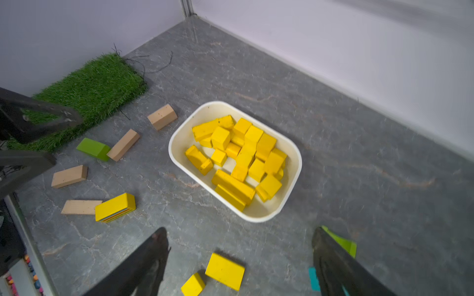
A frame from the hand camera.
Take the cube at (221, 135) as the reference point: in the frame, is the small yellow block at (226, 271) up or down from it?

down

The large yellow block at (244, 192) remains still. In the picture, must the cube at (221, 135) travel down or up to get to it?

down

